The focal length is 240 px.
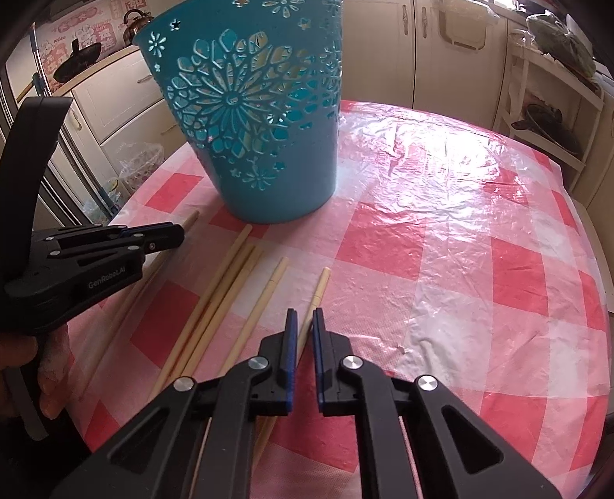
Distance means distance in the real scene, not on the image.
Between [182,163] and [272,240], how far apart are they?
0.19 metres

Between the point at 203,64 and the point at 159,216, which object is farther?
the point at 159,216

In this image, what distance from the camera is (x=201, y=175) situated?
0.24m

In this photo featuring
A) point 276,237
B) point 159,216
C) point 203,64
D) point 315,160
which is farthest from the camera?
point 159,216

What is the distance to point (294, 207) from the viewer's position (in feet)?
0.56

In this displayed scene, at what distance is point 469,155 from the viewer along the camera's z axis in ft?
0.68

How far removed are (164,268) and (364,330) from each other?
0.505ft

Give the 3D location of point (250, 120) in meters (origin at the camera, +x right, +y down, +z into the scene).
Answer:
(-0.029, -0.067, 0.109)

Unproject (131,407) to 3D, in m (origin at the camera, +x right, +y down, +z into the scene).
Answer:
(-0.116, 0.102, 0.098)

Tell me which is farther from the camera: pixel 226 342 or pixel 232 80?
pixel 226 342

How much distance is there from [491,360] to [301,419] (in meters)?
0.11

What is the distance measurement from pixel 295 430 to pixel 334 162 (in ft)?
0.57

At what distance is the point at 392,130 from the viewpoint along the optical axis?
249 mm

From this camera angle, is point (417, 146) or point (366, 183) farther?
point (417, 146)

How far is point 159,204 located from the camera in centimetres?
22.0

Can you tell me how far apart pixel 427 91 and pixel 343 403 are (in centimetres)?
109.6

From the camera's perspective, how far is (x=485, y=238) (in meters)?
0.14

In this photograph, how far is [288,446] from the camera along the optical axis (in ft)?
0.29

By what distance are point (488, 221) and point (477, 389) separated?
131 millimetres

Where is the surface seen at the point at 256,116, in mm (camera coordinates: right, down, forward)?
(-26, -68, 107)

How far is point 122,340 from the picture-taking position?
13.0 cm

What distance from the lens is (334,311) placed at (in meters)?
0.13

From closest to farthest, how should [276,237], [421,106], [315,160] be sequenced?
[315,160] < [276,237] < [421,106]
